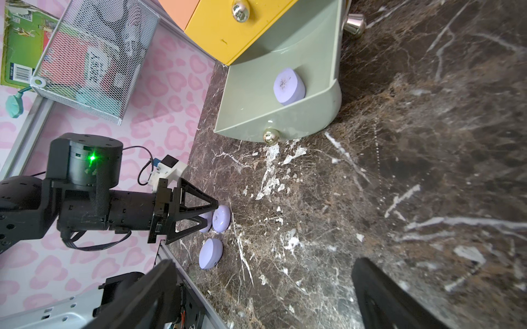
<question>What's the straight-line gap from fingertip to the metal knob at pixel <238, 13>? Use centimetres. Roughly is fine. Digits only.</question>
<answer>25</answer>
